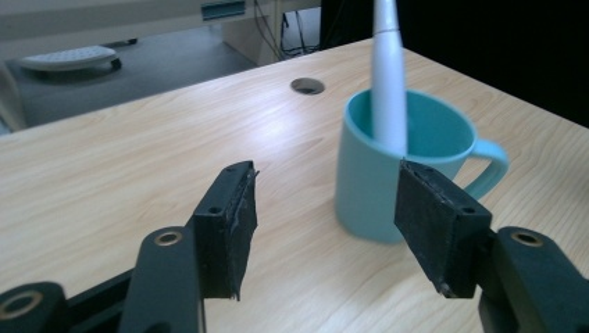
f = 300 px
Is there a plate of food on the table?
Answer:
No, there isn't.
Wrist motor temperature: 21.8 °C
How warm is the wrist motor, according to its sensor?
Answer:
21.8 °C
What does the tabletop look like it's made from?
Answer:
It looks like pale wood or a wood-grain laminate.
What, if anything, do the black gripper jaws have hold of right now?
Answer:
The jaws are open and don't appear to be holding anything.
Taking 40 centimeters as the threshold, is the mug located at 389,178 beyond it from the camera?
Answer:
no
